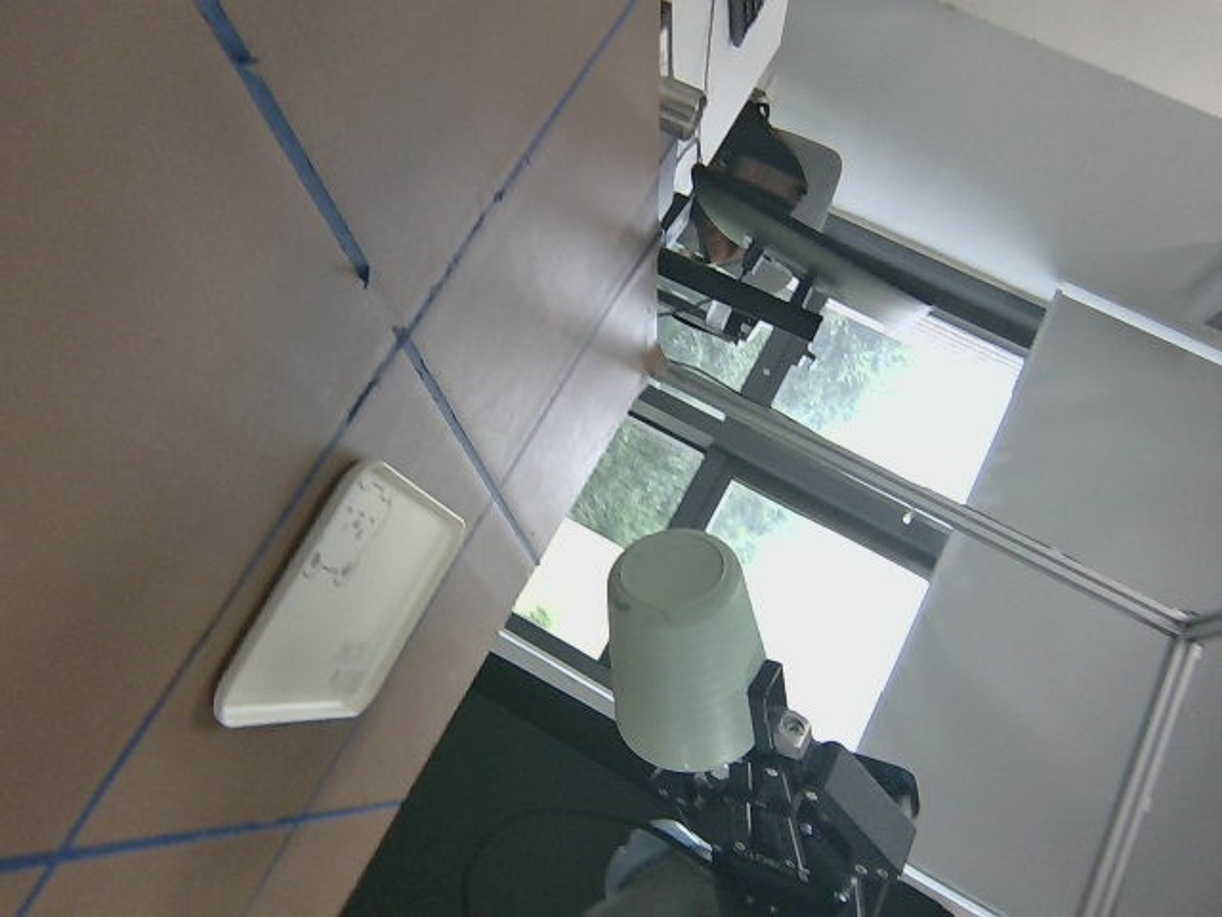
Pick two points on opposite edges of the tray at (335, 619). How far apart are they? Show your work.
Real size ≈ 23.0 cm
Edges: (273, 725), (419, 487)
Apparent size = sqrt((419 - 273)^2 + (725 - 487)^2) = 279 px
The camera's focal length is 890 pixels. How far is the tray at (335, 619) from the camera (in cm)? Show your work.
Distance = focal length * real size / apparent size = 890 * 23.0 / 279 = 73.4 cm
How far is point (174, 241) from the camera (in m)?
0.408
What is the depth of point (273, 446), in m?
0.561
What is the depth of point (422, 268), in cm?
62.6
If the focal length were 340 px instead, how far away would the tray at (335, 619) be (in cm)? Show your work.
Distance = focal length * real size / apparent size = 340 * 23.0 / 279 = 28.0 cm
